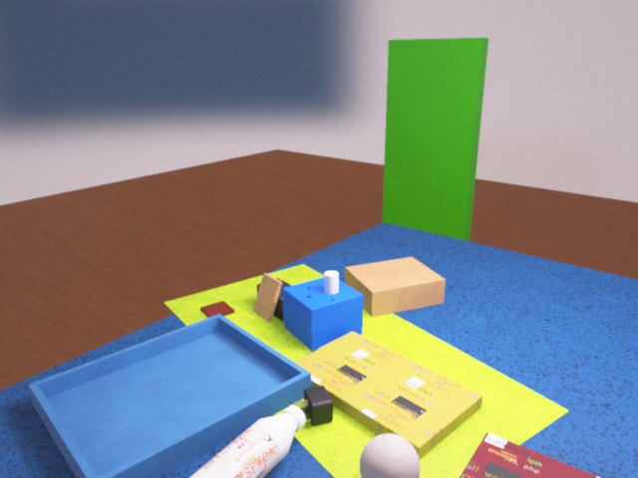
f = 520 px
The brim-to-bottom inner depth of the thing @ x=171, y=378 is 0.026 meters.
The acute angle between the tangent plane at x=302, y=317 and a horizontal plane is 90°.
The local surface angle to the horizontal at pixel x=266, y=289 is 68°.
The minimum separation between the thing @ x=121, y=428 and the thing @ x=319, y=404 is 0.016 meters.
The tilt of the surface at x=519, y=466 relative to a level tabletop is 0°.
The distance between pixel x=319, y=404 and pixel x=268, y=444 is 0.104 meters.
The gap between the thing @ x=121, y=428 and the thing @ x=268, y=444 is 0.033 meters.
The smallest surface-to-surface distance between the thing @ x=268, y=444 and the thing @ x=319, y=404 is 0.009 meters.
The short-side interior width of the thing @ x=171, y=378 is 0.224 meters.
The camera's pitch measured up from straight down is 70°.
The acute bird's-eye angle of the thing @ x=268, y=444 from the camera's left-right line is 55°.
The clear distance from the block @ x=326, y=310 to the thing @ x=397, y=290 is 0.051 meters.
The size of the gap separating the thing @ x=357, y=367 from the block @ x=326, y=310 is 0.009 meters.
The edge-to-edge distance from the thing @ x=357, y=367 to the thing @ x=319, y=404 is 0.008 meters.
